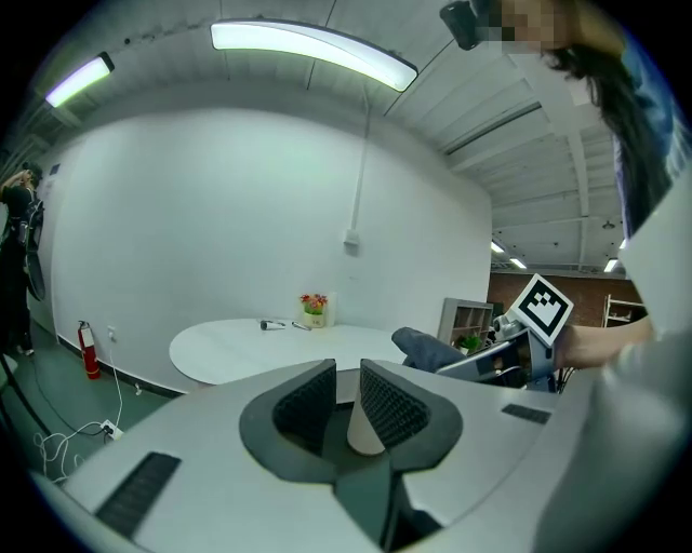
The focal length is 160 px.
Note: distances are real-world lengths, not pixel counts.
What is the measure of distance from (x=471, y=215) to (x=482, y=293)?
95.7 centimetres

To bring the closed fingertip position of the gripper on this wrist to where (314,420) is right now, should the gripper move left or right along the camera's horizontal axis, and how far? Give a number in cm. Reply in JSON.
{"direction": "left", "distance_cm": 2.8}

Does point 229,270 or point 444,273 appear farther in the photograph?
point 444,273

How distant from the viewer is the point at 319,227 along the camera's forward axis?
1006 millimetres

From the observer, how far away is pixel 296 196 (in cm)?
94.4

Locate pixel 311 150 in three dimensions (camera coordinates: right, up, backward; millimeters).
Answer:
(-250, 895, -945)

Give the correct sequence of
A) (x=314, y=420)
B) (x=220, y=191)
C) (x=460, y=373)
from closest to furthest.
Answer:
(x=314, y=420) → (x=460, y=373) → (x=220, y=191)

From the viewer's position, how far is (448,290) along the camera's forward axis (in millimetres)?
1436

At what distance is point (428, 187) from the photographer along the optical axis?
4.256 ft

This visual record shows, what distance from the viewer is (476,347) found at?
1424 mm

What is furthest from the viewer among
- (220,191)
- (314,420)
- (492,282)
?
(492,282)

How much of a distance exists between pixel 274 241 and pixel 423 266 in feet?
3.791

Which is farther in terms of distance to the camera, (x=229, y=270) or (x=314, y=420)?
(x=229, y=270)

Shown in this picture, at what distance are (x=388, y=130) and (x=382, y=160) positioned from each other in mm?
388

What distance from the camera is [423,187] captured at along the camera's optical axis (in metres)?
1.275

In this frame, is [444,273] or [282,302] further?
[444,273]

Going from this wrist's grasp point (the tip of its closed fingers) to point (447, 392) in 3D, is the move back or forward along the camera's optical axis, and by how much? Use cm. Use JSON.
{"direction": "back", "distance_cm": 4.9}

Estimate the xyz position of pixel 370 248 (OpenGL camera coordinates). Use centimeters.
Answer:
(15.8, 21.5, -113.2)

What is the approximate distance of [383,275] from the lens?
1.179 meters

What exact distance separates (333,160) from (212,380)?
4.380 ft

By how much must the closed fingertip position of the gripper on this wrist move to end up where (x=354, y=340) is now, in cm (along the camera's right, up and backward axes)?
(2.4, -27.1, -71.5)

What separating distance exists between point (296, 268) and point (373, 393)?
957mm

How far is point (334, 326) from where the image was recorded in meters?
1.004

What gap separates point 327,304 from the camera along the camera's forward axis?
97.4 cm

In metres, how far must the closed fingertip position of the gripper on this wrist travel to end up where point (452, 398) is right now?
0.067

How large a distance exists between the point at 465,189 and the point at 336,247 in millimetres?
1708

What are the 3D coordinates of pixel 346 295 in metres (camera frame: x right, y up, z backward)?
(-0.009, -0.109, -1.092)
